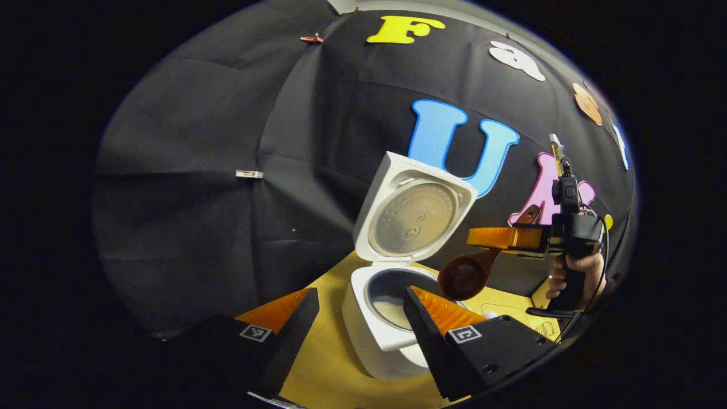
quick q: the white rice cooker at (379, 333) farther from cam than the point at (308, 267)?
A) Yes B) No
B)
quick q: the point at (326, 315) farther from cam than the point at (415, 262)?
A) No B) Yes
A)
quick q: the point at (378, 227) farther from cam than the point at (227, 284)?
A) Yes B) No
B)
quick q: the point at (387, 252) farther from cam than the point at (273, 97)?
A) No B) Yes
A)
